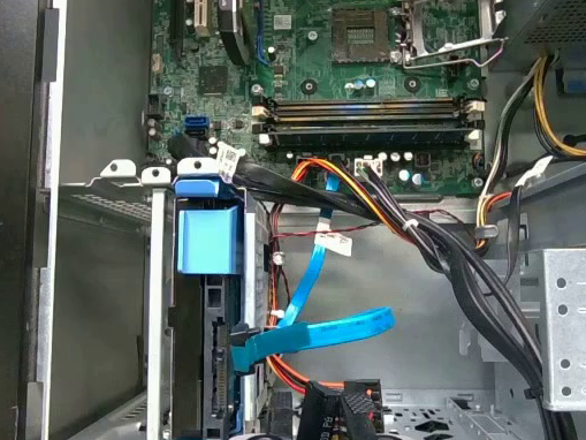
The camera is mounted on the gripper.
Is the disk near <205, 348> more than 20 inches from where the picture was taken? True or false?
False.
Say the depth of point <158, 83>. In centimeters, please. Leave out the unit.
34.5
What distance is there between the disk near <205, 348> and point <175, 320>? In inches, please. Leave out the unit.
0.7
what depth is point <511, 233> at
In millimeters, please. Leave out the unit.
251
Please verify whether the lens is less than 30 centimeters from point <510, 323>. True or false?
True.
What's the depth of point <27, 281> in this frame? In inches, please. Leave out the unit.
6.8
